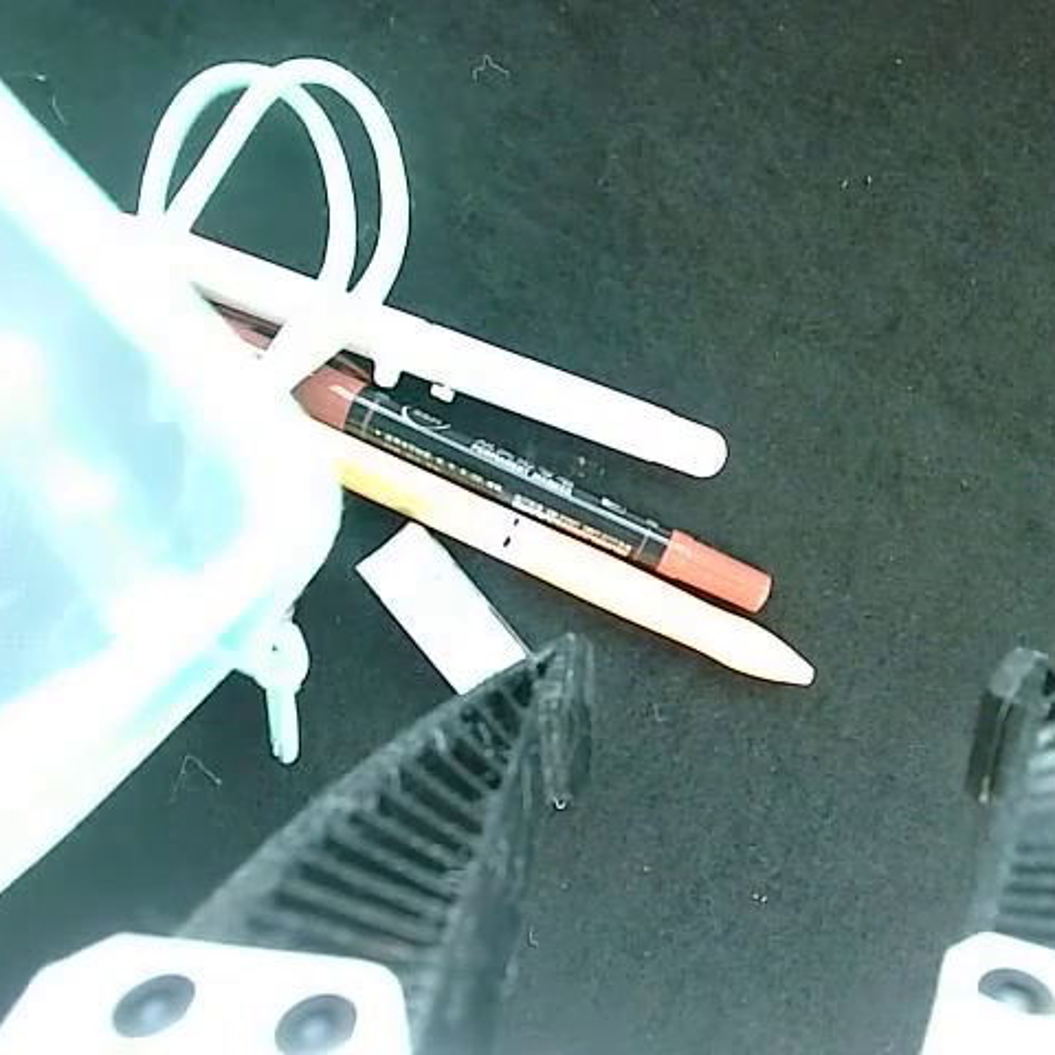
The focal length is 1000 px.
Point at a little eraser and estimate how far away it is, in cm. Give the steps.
Pixel: (440, 605)
Edge pixels: (411, 637), (474, 584)
Size in pixels = √((474 − 411)² + (637 − 584)²) = 82 px
True size ≈ 1.7 cm
Depth = focal length × true size / size in pixels = 1000 × 1.7 / 82 = 20.7 cm
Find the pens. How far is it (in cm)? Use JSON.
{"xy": [541, 502], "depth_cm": 22.3}
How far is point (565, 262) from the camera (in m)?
0.241
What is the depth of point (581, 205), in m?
0.243
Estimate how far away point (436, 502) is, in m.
0.220
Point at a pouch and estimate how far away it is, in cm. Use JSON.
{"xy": [56, 506], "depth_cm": 22.1}
